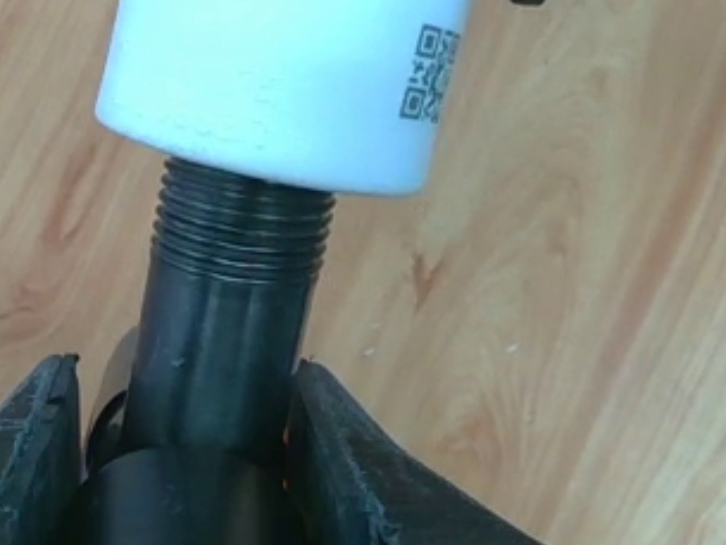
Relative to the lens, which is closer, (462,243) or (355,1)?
(355,1)

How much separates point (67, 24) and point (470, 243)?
22.2 cm

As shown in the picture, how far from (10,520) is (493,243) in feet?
1.136

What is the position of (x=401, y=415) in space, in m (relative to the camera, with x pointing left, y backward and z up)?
(-0.013, -0.402, -0.054)

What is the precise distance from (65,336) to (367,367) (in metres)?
0.130

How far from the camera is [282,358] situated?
11.4cm

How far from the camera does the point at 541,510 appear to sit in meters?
0.385

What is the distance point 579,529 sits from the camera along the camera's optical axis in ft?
1.251

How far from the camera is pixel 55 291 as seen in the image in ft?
1.432

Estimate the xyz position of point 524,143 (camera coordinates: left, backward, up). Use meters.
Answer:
(-0.063, -0.433, 0.052)

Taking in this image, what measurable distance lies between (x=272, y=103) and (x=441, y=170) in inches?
13.41

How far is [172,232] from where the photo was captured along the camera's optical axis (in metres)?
0.107

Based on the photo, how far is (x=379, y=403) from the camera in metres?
0.404

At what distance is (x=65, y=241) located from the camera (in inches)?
17.46

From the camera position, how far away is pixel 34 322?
0.433 m

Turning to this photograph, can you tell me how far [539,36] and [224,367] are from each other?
36.5 centimetres

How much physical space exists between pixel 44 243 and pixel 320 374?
337 millimetres

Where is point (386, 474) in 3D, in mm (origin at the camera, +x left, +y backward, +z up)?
(-2, -103, -20)

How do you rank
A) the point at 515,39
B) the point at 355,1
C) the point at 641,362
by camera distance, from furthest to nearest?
the point at 515,39, the point at 641,362, the point at 355,1

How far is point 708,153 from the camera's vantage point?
0.422 metres

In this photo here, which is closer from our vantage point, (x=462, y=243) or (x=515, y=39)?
(x=462, y=243)

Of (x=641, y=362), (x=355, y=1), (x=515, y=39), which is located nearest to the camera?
(x=355, y=1)

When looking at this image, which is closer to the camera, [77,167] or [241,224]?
[241,224]
